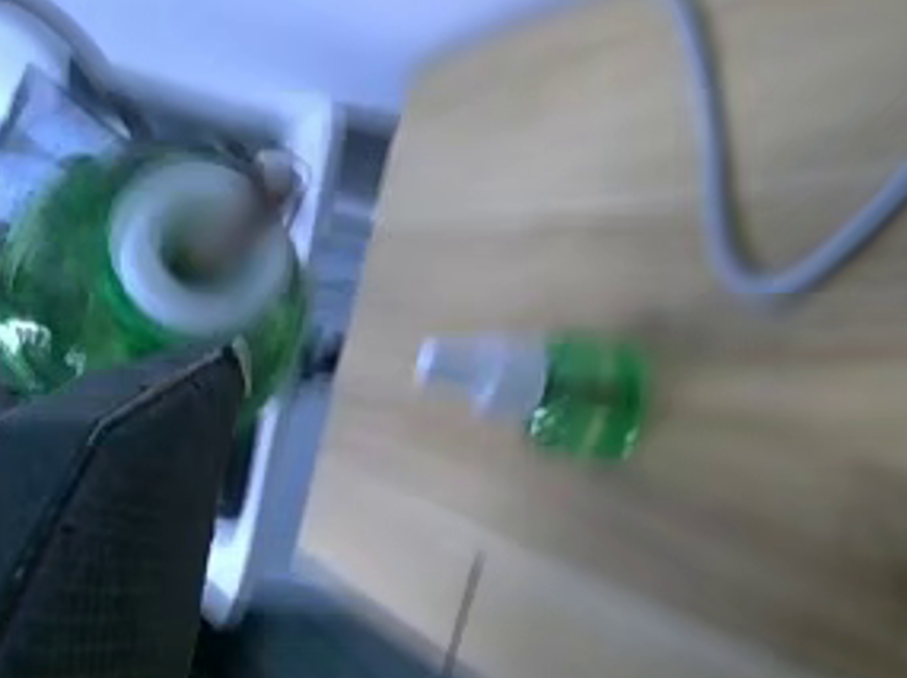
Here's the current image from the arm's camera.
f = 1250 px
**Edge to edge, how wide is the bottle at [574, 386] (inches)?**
My estimate is 1.5 in.

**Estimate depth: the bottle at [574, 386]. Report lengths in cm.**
About 44.4 cm.

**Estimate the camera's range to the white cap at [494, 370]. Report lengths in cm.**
Close to 43.1 cm.

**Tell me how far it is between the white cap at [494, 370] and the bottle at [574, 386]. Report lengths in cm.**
My estimate is 3.1 cm.

